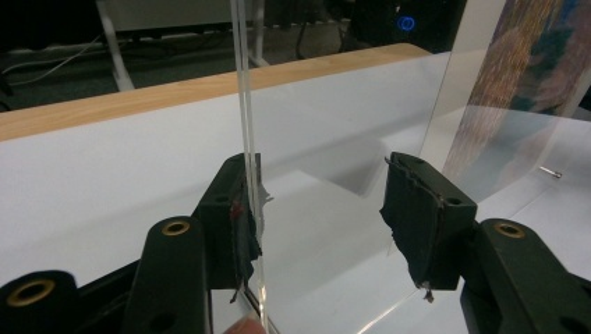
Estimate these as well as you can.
Input: Estimate the camera's range to the spot at pixel (75, 84). A rough figure will do.
Output: About 1.5m.
Input: Estimate the camera's range to the spot at pixel (169, 81). A rough figure will do.
Output: About 1.6m.
Input: Estimate the camera's range to the spot at pixel (134, 36). A rough figure will do.
Output: About 1.8m.
Input: Estimate the camera's range to the spot at pixel (126, 220). A rough figure will do.
Output: About 0.2m.
Input: Estimate the camera's range to the spot at pixel (103, 25). A rough figure will do.
Output: About 1.4m.
Input: Can you measure the spot at pixel (103, 25) to the spot at pixel (169, 81)? A rough figure will do.
Output: About 0.4m.
Input: Quick sanity check: the spot at pixel (147, 178) more than 0.3m out from the camera?
Output: Nope.
Input: What's the spatial distance between the spot at pixel (134, 36) and the spot at pixel (75, 84)? A rough figure will do.
Output: About 0.5m.
